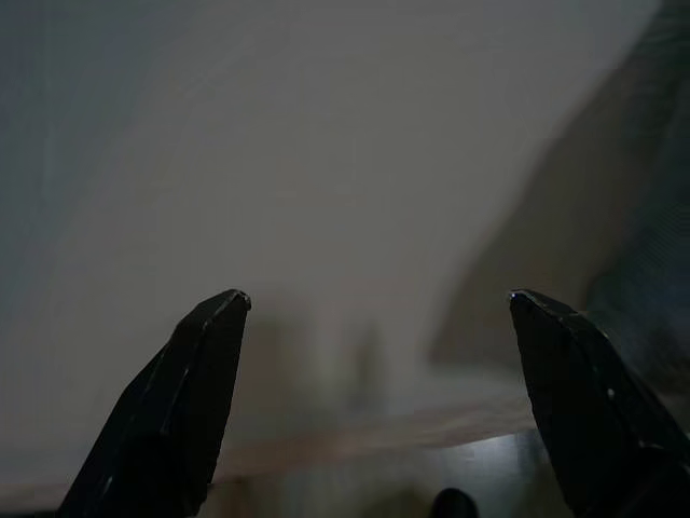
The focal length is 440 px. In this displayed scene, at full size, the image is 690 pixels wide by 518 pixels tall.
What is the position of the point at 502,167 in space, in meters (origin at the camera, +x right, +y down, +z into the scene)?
(0.097, -0.055, 0.273)

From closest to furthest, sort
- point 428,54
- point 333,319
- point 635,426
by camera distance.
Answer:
1. point 635,426
2. point 333,319
3. point 428,54

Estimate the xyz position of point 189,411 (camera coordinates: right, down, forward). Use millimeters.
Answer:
(-26, 26, 73)

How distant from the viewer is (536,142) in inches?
10.82

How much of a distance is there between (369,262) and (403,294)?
0.028 metres

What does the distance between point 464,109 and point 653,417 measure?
260mm

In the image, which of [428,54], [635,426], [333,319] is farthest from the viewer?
[428,54]

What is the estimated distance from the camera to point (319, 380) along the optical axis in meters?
0.253

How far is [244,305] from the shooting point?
110mm

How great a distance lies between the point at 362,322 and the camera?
0.847ft

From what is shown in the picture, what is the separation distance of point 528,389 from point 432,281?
15.8 cm

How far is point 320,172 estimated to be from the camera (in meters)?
0.296

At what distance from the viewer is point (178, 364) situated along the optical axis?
7.6cm

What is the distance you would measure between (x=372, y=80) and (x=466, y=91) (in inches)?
2.66

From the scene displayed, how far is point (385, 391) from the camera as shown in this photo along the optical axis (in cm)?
25.1

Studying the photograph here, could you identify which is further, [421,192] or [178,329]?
[421,192]

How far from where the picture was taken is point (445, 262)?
10.23 inches

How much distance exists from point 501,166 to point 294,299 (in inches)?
6.00

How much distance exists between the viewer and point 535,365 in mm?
97

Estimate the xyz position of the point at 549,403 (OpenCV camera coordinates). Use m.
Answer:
(0.041, 0.030, 0.089)

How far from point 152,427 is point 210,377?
0.019 meters

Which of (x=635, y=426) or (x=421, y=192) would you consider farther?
(x=421, y=192)

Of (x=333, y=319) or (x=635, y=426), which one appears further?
(x=333, y=319)
